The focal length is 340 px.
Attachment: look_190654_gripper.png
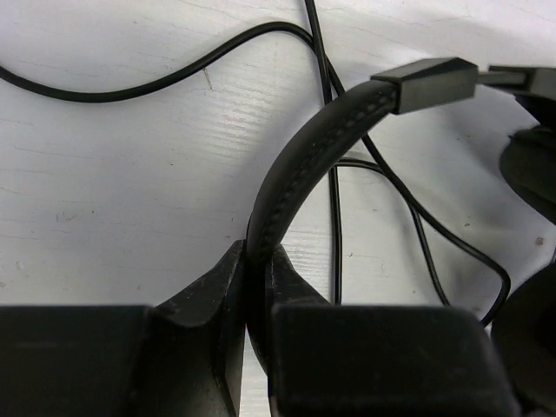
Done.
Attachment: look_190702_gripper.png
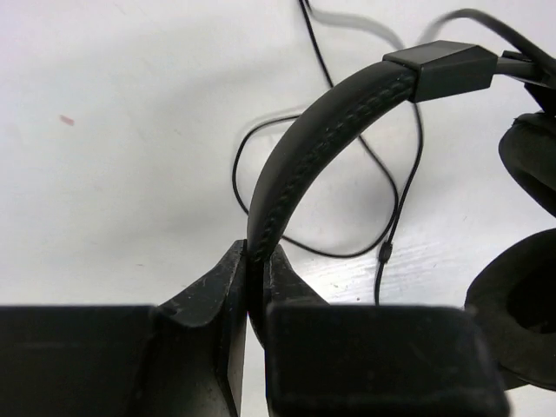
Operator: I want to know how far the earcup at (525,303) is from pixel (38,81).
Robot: ~41.1 centimeters
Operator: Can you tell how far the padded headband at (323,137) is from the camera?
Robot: ~10.2 centimeters
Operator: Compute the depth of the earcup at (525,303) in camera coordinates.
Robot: ~15.9 centimeters
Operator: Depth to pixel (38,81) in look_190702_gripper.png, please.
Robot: ~31.9 centimeters
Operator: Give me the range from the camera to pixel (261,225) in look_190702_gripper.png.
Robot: ~11.3 centimeters
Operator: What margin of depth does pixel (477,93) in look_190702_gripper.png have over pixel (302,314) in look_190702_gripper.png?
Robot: ~29.0 centimeters
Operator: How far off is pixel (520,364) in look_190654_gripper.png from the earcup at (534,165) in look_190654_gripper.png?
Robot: ~9.6 centimeters
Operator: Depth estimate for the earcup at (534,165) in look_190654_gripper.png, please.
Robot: ~12.5 centimeters
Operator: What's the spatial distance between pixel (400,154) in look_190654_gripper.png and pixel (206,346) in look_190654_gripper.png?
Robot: ~12.7 centimeters
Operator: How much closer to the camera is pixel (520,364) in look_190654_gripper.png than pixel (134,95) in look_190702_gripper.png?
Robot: 16.4 centimeters
